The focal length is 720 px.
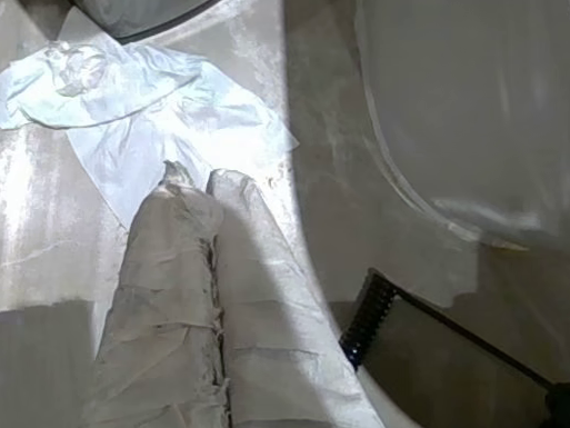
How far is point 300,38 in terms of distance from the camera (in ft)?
2.204

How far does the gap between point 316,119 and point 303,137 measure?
0.020 meters

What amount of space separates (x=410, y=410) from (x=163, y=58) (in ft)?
1.228

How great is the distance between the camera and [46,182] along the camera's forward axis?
610mm

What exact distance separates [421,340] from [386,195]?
0.132m

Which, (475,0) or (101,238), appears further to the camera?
(101,238)

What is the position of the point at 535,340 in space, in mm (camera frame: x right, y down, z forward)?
(215, 114, 692)

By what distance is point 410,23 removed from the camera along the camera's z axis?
619 millimetres

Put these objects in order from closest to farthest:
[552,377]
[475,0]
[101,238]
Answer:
[475,0], [101,238], [552,377]

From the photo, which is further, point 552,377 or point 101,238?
point 552,377

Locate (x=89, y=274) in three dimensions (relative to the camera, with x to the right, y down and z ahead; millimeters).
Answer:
(-170, 53, 611)

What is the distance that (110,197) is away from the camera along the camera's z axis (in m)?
0.619

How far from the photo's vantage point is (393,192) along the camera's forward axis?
68.0cm

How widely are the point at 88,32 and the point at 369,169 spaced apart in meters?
0.276

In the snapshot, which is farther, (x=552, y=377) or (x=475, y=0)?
(x=552, y=377)

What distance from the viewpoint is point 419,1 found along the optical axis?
0.601 m

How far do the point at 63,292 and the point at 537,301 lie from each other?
42.2 cm

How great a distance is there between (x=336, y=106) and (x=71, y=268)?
0.276 meters

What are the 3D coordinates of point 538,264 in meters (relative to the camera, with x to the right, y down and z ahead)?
(0.221, 0.047, 0.706)

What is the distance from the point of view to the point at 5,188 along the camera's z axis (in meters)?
0.603

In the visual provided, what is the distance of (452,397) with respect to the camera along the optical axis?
2.178 feet

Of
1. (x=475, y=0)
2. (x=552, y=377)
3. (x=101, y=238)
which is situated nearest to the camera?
(x=475, y=0)

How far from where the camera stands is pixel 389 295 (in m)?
0.668
